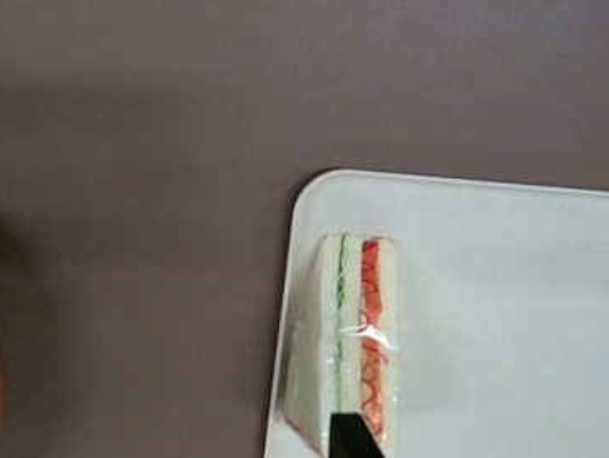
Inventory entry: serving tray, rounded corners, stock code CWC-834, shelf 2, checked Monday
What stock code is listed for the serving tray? CWC-834
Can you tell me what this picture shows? A wedge-shaped sandwich in clear wrapping sits near the corner of a pale tray on a brownish-grey surface, with a dark gripper tip at the bottom edge.
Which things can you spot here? a wrapped sandwich, a pale tray, a dark gripper tip
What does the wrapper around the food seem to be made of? It looks like clear plastic film.
I'd like the distance from the camera to the surface at (59, 359). [millimeters] Roughly is fine. Somewhere near 465 mm.
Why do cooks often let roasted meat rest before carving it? Resting helps the meat hold on to its juices when it is cut.
